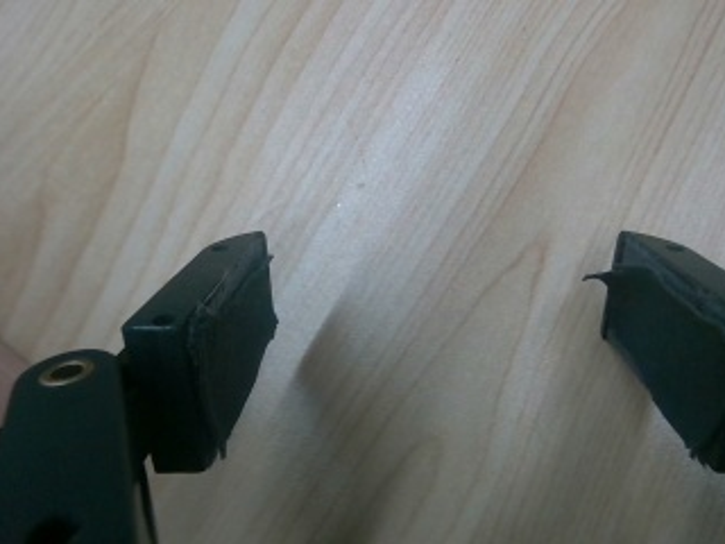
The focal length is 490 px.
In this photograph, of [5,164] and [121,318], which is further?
[5,164]

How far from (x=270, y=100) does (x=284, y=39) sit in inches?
0.85

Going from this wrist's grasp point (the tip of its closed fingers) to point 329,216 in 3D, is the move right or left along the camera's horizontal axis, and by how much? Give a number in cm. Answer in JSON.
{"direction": "left", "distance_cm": 2.7}

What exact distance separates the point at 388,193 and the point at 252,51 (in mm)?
66

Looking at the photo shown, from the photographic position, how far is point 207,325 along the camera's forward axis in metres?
0.07

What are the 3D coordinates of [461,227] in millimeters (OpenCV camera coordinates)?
(23, -10, 115)

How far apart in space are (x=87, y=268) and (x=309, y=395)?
0.07 m

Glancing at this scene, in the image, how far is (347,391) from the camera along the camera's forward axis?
0.11 m

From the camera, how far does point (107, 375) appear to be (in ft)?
0.22

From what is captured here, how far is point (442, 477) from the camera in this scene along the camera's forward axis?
99 millimetres

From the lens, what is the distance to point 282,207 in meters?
0.13

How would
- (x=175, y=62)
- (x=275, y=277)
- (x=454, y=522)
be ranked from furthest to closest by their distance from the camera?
(x=175, y=62)
(x=275, y=277)
(x=454, y=522)

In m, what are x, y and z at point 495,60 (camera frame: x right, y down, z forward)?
(0.035, -0.056, 0.127)

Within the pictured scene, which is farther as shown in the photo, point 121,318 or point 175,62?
point 175,62

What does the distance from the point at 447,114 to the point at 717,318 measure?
0.08 metres

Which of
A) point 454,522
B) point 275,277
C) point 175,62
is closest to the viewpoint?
point 454,522

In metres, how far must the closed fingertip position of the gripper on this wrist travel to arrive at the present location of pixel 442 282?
0.002

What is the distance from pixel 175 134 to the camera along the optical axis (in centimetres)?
14.5

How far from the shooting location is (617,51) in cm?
12.0

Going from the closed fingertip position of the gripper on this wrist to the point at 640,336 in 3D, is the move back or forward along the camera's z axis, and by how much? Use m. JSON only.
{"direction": "back", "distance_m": 0.032}

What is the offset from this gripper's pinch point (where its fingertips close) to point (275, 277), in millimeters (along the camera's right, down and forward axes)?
(-40, -1, 11)

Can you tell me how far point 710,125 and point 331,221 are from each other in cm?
9.3

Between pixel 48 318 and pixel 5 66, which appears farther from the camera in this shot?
pixel 5 66

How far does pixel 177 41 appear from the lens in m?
0.16

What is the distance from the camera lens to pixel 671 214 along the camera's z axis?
0.340 feet

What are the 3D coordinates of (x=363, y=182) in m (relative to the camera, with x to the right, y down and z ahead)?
(0.001, -0.023, 0.125)
